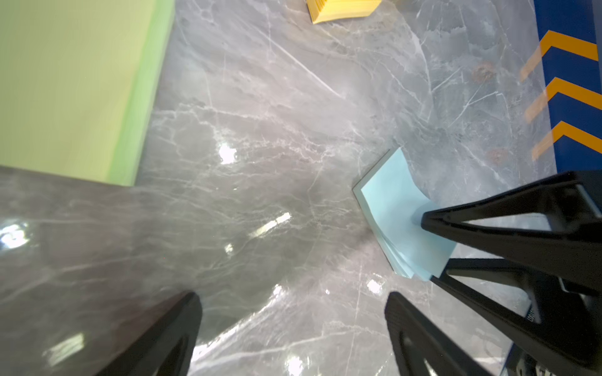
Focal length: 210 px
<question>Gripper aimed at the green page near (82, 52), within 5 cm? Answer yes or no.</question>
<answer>no</answer>
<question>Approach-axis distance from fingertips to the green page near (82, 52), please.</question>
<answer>roughly 14 mm</answer>
